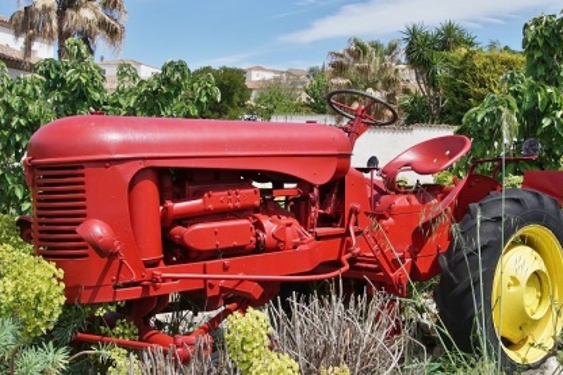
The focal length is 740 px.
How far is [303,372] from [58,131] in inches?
57.8

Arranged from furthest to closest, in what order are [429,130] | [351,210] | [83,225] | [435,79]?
[435,79] → [429,130] → [351,210] → [83,225]

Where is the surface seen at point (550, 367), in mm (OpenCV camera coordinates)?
(1479, 991, 4022)

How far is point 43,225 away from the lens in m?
3.31

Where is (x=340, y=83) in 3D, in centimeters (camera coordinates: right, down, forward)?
(262, -463, 3270)

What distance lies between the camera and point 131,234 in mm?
3291

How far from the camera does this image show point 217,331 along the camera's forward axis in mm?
4180

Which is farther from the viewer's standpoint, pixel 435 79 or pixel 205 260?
pixel 435 79

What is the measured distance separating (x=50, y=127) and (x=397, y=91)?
30883 millimetres

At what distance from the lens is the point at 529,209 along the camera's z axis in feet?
13.5

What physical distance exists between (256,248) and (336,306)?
707mm

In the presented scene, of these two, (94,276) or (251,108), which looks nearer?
(94,276)

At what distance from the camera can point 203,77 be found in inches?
302

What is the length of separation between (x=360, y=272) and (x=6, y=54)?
26420 millimetres

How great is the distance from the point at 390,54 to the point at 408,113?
4.76 m

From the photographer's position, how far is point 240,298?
12.2 ft

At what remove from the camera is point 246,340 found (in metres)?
2.45

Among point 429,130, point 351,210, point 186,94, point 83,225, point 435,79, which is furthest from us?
point 435,79

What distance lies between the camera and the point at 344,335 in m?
3.02

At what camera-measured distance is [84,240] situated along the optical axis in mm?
3163

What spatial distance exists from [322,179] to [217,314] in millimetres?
895

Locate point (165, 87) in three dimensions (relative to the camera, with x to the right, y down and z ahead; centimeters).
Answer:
(-111, -96, 714)

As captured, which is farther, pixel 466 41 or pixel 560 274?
pixel 466 41
